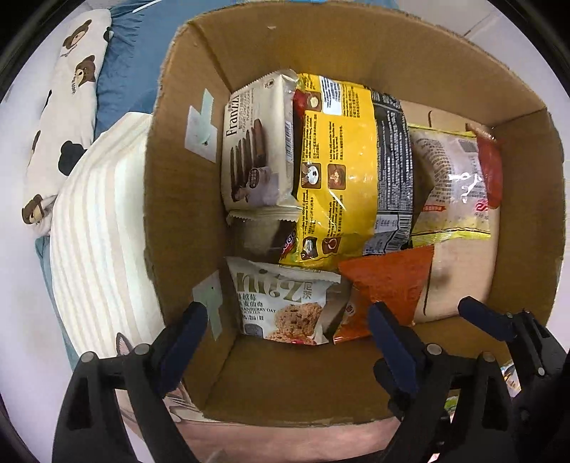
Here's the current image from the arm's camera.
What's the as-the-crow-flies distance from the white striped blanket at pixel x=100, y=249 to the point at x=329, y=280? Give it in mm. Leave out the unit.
219
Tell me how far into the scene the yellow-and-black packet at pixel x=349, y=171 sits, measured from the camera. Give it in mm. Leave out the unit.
138
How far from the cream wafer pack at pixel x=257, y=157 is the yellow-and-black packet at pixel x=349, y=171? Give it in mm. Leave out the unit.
63
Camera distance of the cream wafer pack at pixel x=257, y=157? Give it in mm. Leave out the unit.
138
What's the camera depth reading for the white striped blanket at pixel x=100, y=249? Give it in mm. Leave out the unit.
160
